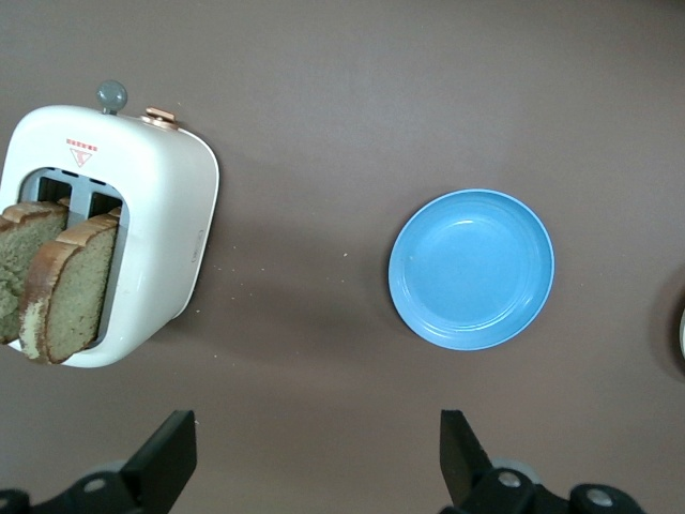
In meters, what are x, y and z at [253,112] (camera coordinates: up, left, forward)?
(0.171, 0.107, 0.477)

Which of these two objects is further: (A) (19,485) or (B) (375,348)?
(A) (19,485)

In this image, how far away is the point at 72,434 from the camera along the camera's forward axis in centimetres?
56.3

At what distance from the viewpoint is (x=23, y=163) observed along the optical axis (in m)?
0.326

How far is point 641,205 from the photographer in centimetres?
50.9

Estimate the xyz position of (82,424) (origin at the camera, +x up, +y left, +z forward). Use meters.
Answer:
(-0.222, 0.358, 0.560)

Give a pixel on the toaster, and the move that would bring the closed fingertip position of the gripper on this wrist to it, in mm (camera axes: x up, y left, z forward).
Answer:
[161, 231], offset (88, 148, 190)

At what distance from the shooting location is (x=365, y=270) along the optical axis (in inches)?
20.47

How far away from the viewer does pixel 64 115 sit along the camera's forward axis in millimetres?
323

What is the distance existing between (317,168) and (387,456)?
404mm

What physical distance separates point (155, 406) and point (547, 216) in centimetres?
56.6

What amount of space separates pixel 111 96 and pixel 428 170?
0.332 m

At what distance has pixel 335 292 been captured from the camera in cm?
52.5

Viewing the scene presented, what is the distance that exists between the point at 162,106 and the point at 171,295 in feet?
0.720

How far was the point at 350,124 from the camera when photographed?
48.2 centimetres

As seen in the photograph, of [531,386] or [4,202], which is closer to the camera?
[4,202]

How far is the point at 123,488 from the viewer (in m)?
0.102

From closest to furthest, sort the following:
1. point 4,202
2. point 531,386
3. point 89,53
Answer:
1. point 4,202
2. point 89,53
3. point 531,386
